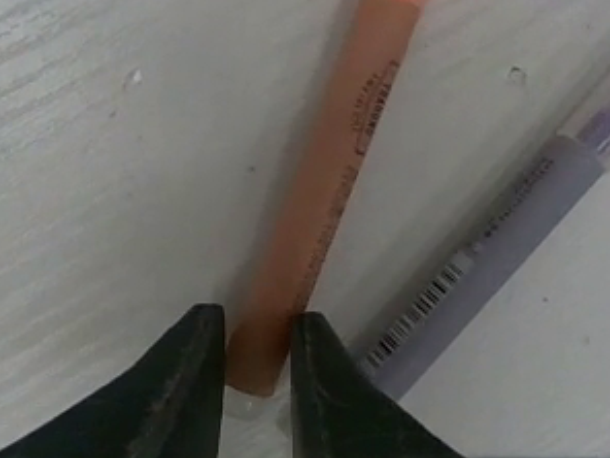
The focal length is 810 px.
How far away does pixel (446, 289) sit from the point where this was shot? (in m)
0.158m from the camera.
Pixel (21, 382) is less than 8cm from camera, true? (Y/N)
N
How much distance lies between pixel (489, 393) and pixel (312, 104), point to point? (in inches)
Estimated: 2.7in.
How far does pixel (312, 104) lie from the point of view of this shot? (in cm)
14.6cm from the camera.
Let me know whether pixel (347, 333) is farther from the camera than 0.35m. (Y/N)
N
